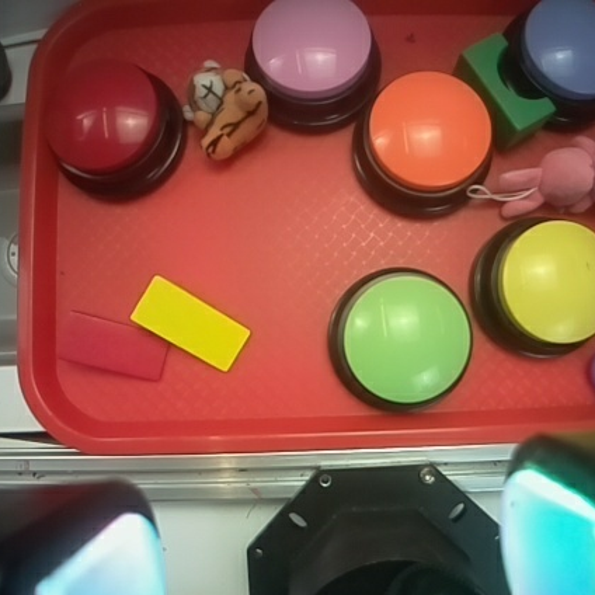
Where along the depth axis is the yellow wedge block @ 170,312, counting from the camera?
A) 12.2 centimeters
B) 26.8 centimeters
B) 26.8 centimeters
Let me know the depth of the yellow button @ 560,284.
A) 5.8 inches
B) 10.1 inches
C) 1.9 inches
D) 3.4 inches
B) 10.1 inches
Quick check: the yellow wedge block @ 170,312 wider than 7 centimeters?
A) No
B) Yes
A) No
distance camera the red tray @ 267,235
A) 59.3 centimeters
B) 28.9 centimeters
B) 28.9 centimeters
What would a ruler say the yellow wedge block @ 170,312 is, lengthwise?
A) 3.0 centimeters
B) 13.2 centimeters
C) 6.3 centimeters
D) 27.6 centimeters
C) 6.3 centimeters
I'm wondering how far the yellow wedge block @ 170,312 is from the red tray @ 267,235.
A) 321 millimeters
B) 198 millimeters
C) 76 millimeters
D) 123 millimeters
C) 76 millimeters
